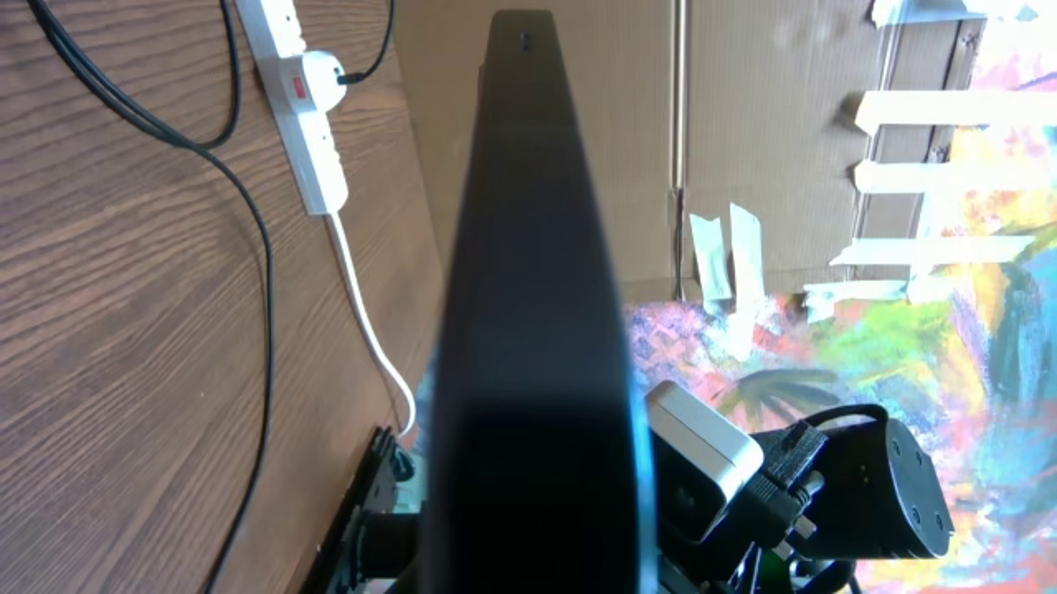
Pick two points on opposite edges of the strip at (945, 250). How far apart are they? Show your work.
Physical size ≈ 30.0 cm
Edges: (841, 252), (1022, 249)
Apparent size = √((1022 − 841)² + (252 − 249)²) = 181 px
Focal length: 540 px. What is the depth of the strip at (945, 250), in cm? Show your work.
Distance from the camera = focal length × physical size / apparent size = 540 × 30.0 / 181 = 89.5 cm
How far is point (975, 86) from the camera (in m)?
0.787
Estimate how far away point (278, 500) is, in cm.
46.5
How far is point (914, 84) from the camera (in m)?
0.791
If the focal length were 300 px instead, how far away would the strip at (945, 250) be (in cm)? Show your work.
Distance from the camera = focal length × physical size / apparent size = 300 × 30.0 / 181 = 49.7 cm
